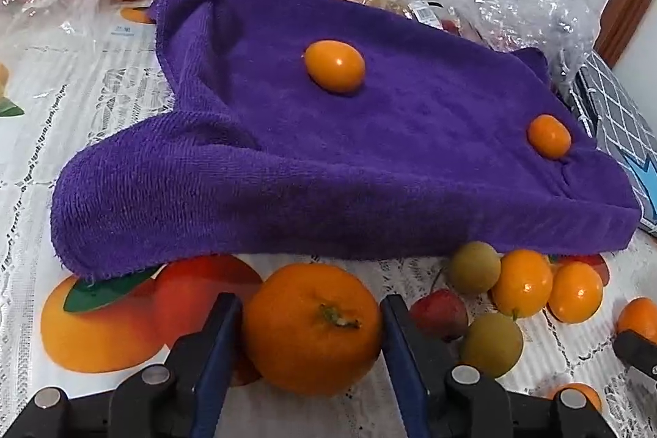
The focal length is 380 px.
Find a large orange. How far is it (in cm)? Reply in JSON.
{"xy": [310, 332], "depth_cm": 9.7}
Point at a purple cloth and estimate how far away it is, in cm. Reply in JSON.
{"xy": [423, 163], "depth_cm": 21.0}
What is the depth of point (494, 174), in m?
0.229
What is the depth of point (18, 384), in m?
0.083
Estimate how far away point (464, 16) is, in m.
0.342
